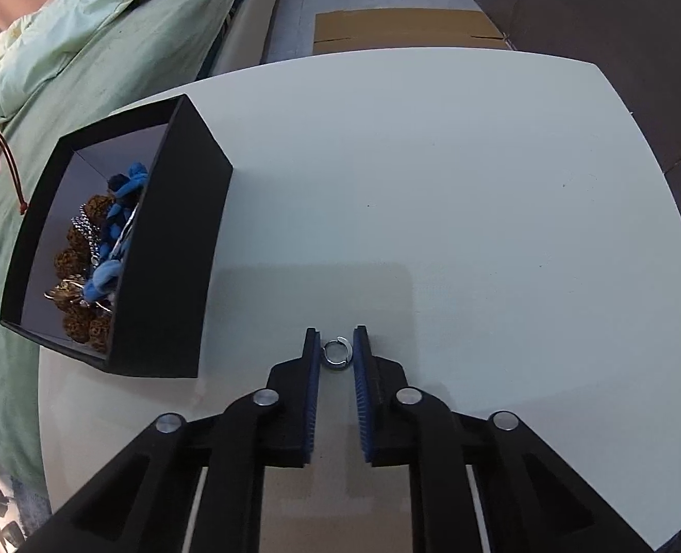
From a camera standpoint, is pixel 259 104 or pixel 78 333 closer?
pixel 78 333

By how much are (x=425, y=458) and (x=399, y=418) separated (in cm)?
1.8

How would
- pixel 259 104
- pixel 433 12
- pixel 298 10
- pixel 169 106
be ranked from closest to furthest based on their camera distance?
pixel 169 106
pixel 259 104
pixel 433 12
pixel 298 10

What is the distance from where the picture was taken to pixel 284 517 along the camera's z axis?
108 mm

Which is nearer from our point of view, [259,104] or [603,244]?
[603,244]

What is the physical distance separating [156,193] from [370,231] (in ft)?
0.301

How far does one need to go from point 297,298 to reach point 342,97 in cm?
12.4

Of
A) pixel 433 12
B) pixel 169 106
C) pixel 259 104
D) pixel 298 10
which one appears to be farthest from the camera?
pixel 298 10

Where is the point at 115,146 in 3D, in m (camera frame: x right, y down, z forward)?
(-0.127, -0.071, 0.134)

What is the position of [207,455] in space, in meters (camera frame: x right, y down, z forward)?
(-0.032, 0.044, 0.064)

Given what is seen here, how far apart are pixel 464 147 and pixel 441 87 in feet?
0.165

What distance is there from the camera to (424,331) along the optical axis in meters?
0.126

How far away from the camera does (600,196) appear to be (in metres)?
0.129

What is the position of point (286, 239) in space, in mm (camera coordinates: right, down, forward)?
(-25, -17, 146)

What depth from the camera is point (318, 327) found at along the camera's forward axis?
133mm

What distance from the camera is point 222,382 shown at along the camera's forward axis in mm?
130

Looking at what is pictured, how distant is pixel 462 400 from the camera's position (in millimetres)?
116

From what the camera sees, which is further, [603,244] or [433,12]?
[433,12]

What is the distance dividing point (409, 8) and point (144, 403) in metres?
1.364

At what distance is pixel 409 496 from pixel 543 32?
3.441ft

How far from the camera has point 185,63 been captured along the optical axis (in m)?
0.342

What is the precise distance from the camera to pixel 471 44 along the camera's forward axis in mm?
770

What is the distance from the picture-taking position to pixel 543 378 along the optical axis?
0.112 metres
